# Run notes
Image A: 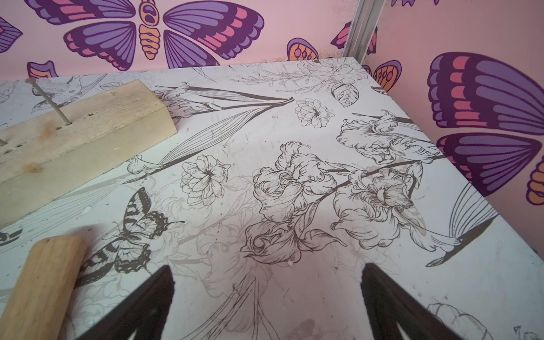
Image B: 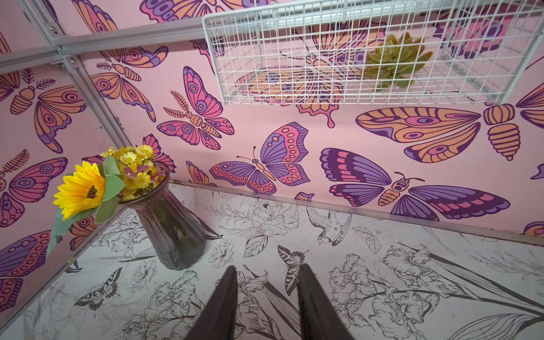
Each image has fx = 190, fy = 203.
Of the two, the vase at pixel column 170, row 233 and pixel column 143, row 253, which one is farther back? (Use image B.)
Of the vase at pixel column 170, row 233 and pixel column 143, row 253, the more remote from the camera is pixel column 143, row 253.

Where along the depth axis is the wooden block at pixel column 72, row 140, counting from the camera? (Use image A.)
The image puts the wooden block at pixel column 72, row 140 at a depth of 18.8 cm.

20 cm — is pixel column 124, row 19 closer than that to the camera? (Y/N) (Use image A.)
N.

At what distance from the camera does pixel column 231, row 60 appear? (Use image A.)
The distance from the camera to pixel column 231, row 60 is 39.6 cm.

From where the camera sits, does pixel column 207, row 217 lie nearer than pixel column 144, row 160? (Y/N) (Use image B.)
N.

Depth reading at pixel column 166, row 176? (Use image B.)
Relative to the camera, pixel column 166, row 176 sits at a depth of 31.9 cm.

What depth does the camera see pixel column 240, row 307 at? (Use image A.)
The distance from the camera to pixel column 240, row 307 is 14.7 cm.

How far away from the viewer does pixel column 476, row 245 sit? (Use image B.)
Seen from the camera, pixel column 476, row 245 lies at a depth of 40.6 cm.

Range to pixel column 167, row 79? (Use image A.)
Looking through the camera, pixel column 167, row 79 is about 32.8 cm away.

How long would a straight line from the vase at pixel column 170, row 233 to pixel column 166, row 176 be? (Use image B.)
The distance from the vase at pixel column 170, row 233 to pixel column 166, row 176 is 11.7 cm.

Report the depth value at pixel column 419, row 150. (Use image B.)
Along the camera's viewing axis, pixel column 419, row 150 is 38.8 cm out.

